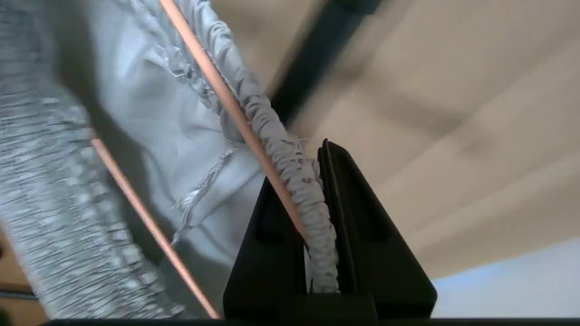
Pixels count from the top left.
Q1. Estimate depth: pixel (x=428, y=263). [inches]
A1. It's 32.6 inches away.

Q2. Pixel (x=536, y=297) is how far from the camera in inches?
A2. It's about 26.0 inches away.

Q3. Nearer to camera: pixel (x=530, y=288), or pixel (x=446, y=298)?
A3. Pixel (x=530, y=288), by the look of it.

Q4. Taking depth into account, what's the distance between pixel (x=428, y=263) and pixel (x=536, y=297) in inches?
A4. They're about 9.4 inches apart.

Q5. Measure pixel (x=530, y=288) to pixel (x=446, y=298), straight line. [inches]
A5. Straight line: 8.4 inches.

